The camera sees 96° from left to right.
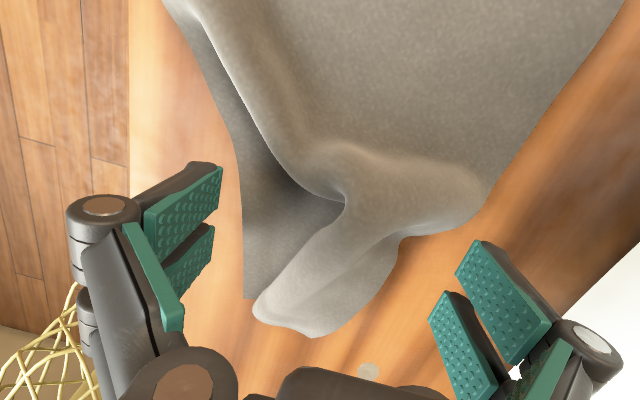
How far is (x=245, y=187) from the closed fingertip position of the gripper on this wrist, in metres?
0.053

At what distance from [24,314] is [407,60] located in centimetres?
190.6

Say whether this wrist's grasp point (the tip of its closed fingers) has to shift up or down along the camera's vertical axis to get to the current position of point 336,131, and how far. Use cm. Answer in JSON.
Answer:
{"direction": "up", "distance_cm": 5.4}

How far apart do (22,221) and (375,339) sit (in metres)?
1.465

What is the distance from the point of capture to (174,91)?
14.0 cm

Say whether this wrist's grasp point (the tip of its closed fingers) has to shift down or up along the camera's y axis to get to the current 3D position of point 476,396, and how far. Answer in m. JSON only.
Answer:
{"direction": "down", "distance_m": 0.046}

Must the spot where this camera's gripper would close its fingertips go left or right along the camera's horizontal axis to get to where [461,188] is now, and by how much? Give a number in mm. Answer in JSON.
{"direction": "right", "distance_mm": 57}

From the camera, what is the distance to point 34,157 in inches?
38.20

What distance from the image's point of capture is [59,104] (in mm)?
888

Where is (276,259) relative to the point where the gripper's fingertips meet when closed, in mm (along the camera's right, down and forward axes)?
(-33, 13, 38)

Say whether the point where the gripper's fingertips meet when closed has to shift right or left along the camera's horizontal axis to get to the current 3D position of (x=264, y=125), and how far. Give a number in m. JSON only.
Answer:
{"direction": "left", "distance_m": 0.029}

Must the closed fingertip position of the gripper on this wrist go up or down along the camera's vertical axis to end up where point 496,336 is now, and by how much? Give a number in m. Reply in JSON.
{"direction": "down", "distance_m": 0.024}

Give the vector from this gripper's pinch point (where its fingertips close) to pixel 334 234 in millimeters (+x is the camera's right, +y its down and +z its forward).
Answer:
(-1, -10, -24)

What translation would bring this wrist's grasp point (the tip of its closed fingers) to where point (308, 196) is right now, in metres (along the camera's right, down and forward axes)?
(-0.013, -0.025, 0.019)

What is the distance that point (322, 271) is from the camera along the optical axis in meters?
0.124

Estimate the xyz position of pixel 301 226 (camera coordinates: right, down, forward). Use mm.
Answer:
(-10, 15, 161)

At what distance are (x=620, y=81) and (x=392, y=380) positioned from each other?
22.0 centimetres

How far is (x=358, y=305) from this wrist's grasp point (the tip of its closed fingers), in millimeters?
50

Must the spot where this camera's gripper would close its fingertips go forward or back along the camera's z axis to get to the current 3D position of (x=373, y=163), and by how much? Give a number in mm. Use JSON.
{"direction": "back", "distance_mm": 21}

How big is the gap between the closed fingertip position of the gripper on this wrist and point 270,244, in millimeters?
49
